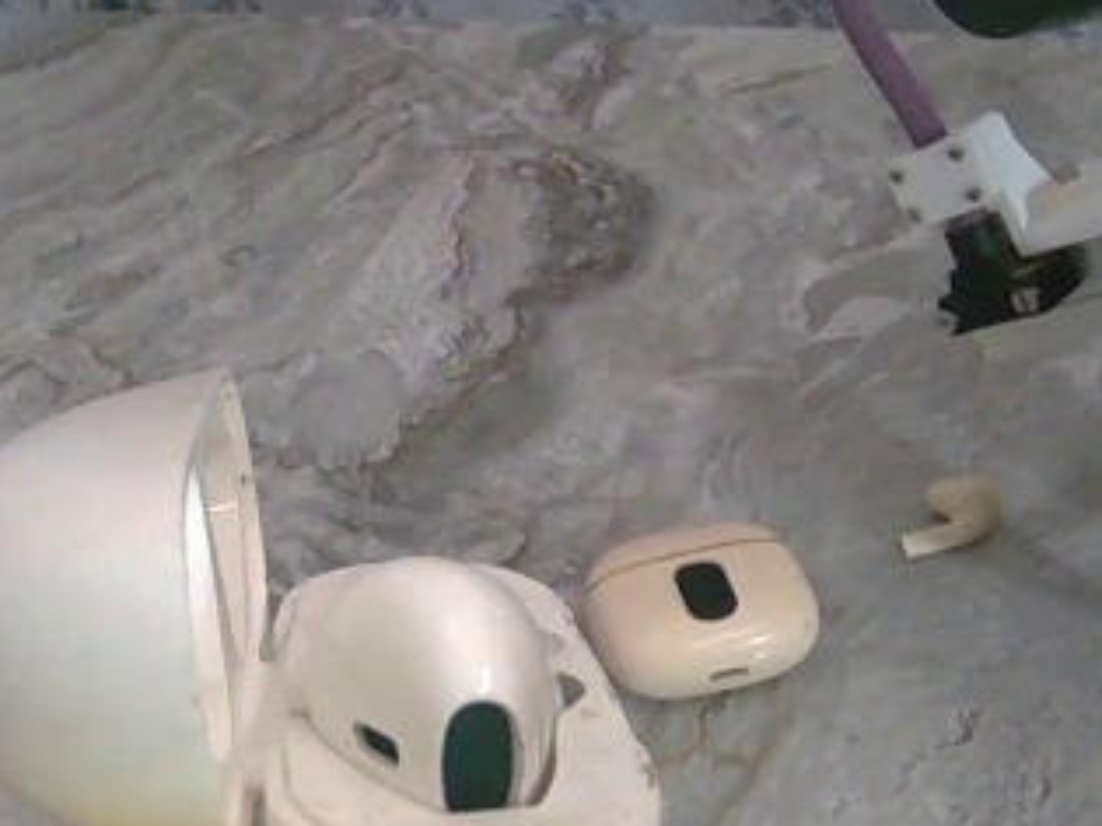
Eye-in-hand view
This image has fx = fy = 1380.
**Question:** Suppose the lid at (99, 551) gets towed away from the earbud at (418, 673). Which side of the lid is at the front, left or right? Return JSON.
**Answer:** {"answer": "left"}

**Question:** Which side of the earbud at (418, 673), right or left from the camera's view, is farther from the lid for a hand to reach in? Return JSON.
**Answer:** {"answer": "right"}

